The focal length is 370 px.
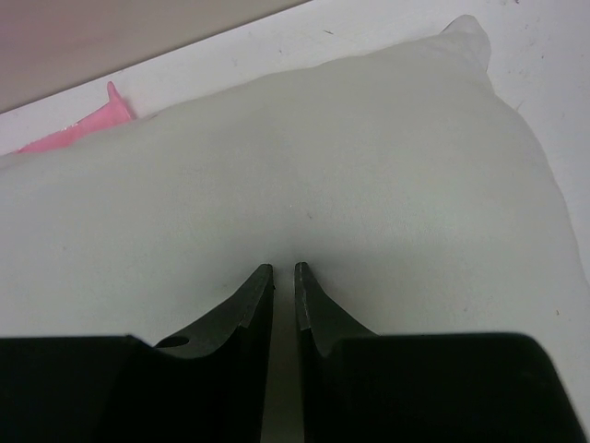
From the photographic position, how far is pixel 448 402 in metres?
0.030

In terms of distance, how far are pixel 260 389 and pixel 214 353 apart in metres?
0.048

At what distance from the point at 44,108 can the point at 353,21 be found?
1.032ft

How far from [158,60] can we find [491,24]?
0.954 feet

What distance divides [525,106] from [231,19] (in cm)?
25.0

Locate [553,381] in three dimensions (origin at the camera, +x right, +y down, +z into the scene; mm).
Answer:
(22, 14, 31)

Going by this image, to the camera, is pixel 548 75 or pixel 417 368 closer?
pixel 417 368

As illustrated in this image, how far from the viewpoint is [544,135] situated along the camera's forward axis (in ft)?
0.868

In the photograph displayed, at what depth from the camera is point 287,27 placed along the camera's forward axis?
318 millimetres

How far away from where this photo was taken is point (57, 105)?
1.188 ft

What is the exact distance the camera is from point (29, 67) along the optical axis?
0.324 metres

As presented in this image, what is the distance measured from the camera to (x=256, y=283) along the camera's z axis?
119mm

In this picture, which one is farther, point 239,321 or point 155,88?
point 155,88

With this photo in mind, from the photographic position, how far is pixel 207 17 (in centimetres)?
31.0

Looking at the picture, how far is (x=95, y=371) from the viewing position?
0.032 m

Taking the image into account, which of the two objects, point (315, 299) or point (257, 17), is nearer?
point (315, 299)

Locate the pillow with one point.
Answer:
(323,157)

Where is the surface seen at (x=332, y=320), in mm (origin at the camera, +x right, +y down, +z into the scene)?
(9, 23, 88)
